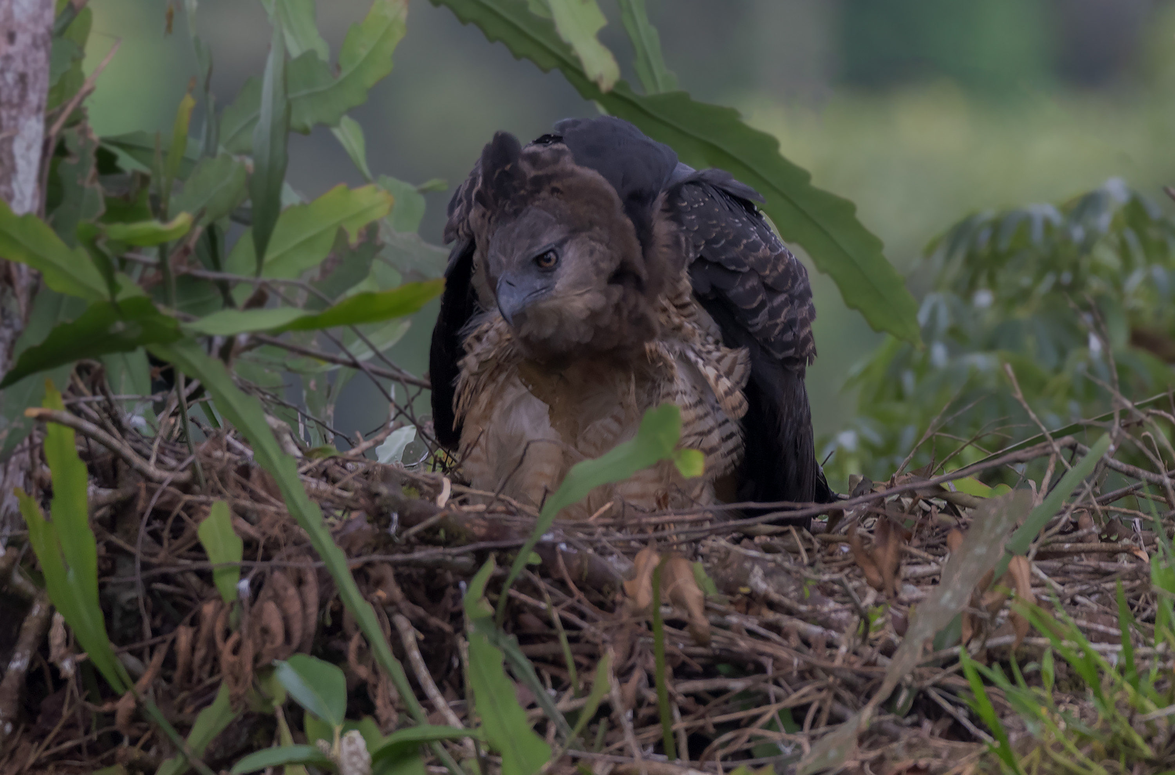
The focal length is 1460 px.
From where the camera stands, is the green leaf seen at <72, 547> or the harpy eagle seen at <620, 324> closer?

The green leaf

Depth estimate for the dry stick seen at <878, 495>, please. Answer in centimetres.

About 109.0 cm

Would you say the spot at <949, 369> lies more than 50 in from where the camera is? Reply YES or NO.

YES

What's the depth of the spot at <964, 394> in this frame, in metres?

About 1.944 m

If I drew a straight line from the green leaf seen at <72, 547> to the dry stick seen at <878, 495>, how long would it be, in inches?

About 22.5 in

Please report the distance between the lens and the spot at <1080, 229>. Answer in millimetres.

About 1970 mm

